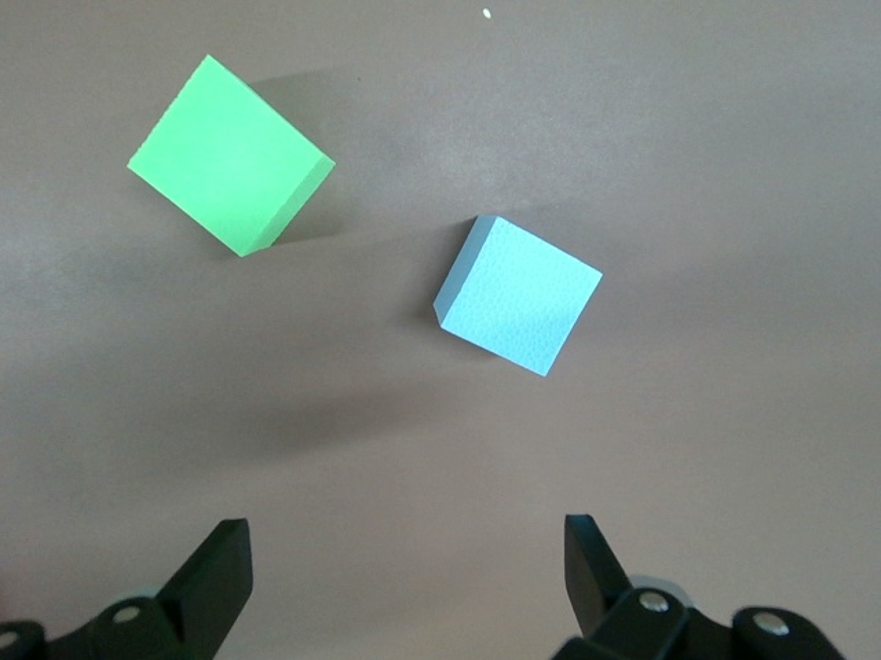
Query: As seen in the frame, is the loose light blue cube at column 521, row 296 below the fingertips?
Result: No.
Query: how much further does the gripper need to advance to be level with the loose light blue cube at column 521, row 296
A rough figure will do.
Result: Something like 10 centimeters.
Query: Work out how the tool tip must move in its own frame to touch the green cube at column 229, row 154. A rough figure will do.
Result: 8 centimeters to the left, 13 centimeters up and 8 centimeters forward, relative to the hand.
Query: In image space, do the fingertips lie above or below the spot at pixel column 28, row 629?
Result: The fingertips appear above the spot at pixel column 28, row 629 in the photo.
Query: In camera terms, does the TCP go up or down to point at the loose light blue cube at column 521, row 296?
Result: Up, in the camera frame.
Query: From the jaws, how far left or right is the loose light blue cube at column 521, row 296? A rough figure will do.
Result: It comes to 5 centimeters to the right.
